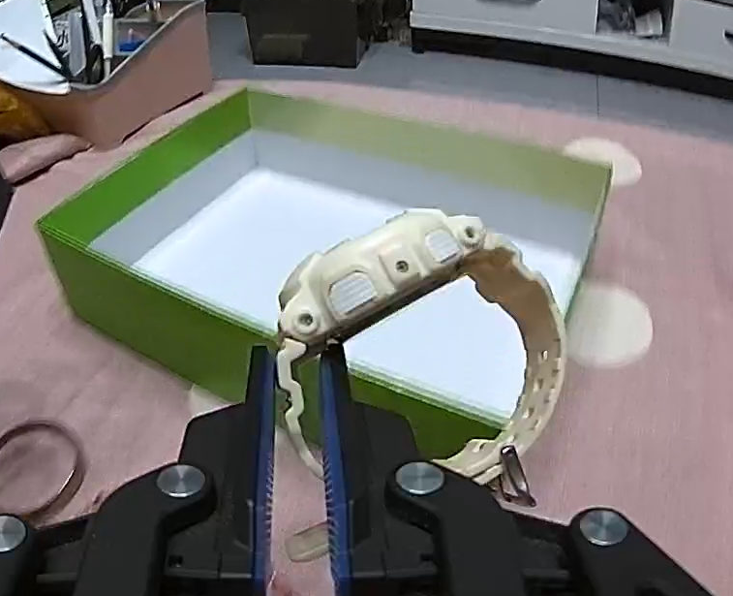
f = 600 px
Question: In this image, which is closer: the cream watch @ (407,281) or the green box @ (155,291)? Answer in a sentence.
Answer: Of the cream watch @ (407,281) and the green box @ (155,291), nearest the camera position is the cream watch.

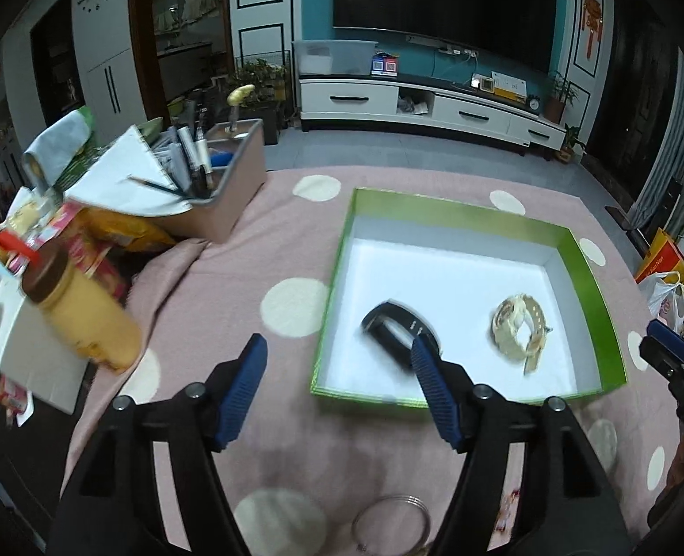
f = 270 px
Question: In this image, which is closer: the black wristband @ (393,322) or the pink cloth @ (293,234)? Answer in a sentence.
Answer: Of the black wristband @ (393,322) and the pink cloth @ (293,234), nearest the camera position is the black wristband.

